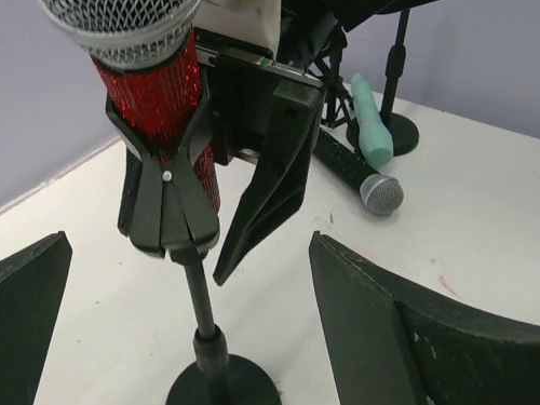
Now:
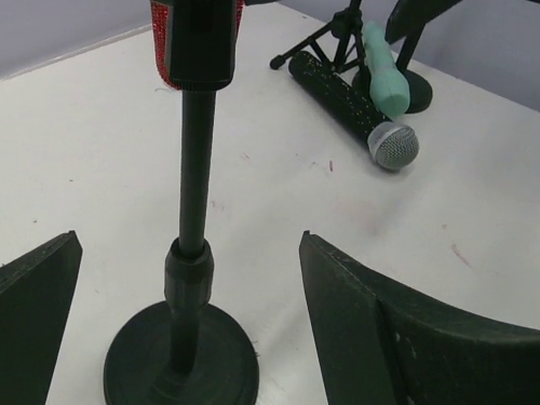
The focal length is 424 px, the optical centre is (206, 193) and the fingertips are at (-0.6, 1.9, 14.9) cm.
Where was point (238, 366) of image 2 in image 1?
[264, 404]
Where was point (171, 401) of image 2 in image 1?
out of view
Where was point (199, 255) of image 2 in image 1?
[215, 337]
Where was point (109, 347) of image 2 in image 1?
[166, 399]
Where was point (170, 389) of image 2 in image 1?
out of view
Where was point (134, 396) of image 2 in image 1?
out of view
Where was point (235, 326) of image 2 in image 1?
[260, 371]
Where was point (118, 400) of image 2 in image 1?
out of view
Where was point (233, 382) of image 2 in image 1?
out of view
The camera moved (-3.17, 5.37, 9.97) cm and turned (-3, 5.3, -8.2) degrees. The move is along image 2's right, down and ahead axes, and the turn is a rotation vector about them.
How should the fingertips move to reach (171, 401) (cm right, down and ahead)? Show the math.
In image 1: out of view, so can't triangulate
Depth by eye ≈ 27.4 cm
Right of the camera ≈ -2.3 cm
Down from the camera ≈ 13.6 cm
Offset = (right, down, depth) - fingertips = (-2.3, 13.6, 27.4) - (-0.6, 1.9, 14.9) = (-1.7, 11.7, 12.5) cm
Between the fingers? no
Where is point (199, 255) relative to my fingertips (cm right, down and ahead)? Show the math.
In image 1: (215, 337)
Lens distortion: small
Without the rotation = (215, 337) rotated by (3, -5.3, 8.2) degrees = (157, 310)
Parallax in y = 310 - 255 = 55 px
Pixels from centre = 310 - 193 = 117 px
Depth = (focal length * move down - pixels from centre * move ahead) / parallax = (424 * 5.37 - 117 * 9.97) / 55 = (2276.88 - 1166.49) / 55 = 1110.39 / 55 = 20.2 cm
Right of the camera = (x - centre x) * depth / focal length = (199 - 206) * 20.2 / 424 = -0.3 cm
Down from the camera = (y - centre y) * depth / focal length = (255 - 193) * 20.2 / 424 = 3.0 cm
Offset = (right, down, depth) - fingertips = (-0.3, 3.0, 20.2) - (-0.6, 1.9, 14.9) = (0.3, 1.1, 5.3) cm
Between the fingers? no
